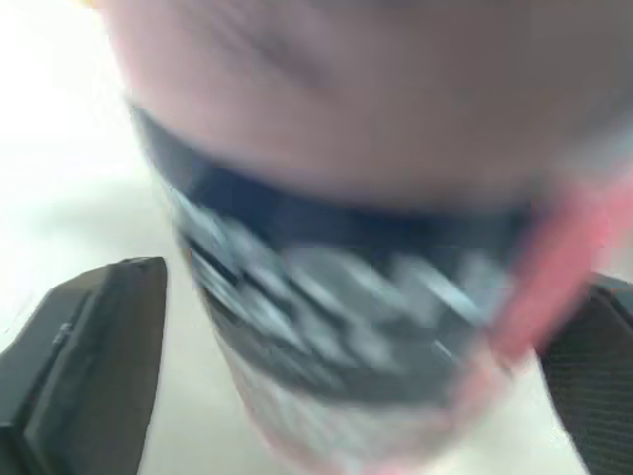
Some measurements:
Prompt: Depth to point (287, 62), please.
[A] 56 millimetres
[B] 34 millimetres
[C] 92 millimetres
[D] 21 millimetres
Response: A

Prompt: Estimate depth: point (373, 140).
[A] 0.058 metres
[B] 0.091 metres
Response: A

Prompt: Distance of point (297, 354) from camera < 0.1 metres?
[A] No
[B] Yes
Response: B

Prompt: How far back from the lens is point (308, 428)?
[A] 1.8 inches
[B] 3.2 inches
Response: B

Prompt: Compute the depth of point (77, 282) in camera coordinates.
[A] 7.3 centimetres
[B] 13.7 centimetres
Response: A

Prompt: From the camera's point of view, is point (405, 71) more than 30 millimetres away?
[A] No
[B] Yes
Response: B

